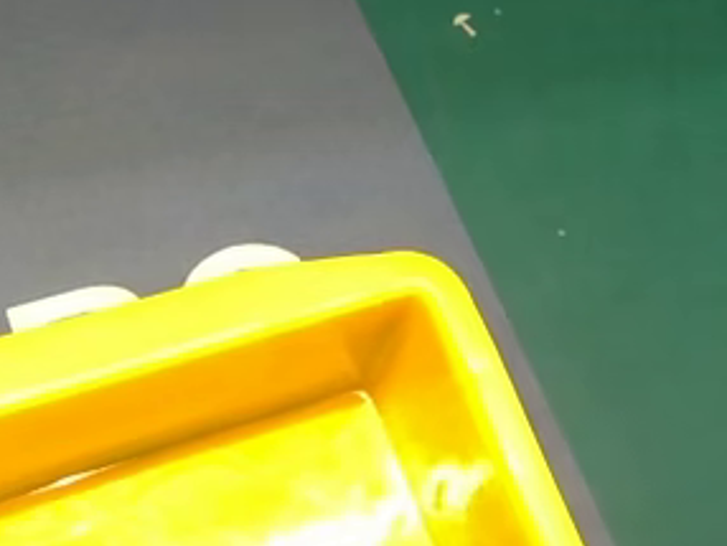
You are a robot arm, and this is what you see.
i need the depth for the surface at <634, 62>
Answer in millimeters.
337

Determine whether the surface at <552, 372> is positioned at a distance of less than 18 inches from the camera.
yes

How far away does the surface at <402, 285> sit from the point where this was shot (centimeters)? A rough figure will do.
21

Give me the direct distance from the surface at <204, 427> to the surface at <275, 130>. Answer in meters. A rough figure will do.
0.11

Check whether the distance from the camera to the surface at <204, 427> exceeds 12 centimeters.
yes

